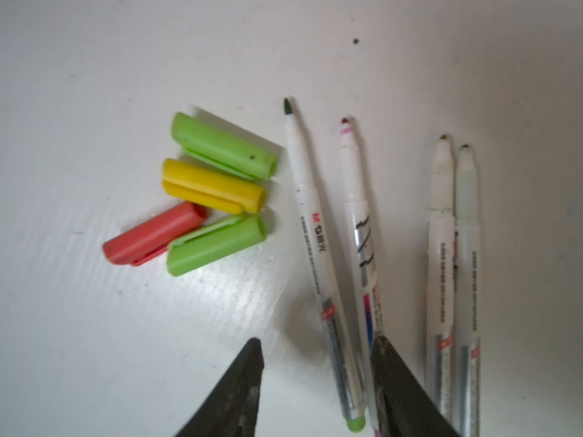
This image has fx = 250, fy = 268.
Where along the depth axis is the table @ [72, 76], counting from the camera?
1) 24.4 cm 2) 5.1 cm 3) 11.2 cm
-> 3
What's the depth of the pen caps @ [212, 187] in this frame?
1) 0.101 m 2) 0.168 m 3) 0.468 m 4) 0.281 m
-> 1
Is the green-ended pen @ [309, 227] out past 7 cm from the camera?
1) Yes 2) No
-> 1
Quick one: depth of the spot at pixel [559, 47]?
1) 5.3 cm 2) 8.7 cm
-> 2
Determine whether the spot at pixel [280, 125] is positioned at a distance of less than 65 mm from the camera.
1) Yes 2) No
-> 2
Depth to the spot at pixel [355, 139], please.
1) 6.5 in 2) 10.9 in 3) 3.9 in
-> 3
